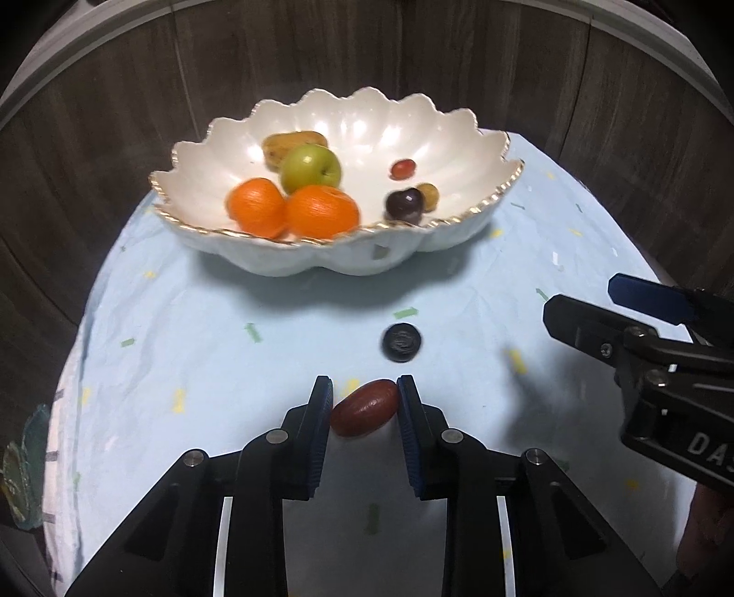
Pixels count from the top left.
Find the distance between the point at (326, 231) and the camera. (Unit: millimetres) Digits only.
154
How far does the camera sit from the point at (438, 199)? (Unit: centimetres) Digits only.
20.0
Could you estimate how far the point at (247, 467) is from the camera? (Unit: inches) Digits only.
2.4
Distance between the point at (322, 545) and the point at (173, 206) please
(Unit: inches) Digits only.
8.1
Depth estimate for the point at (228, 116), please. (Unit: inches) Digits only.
13.2
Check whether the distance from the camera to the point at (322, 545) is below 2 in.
No.
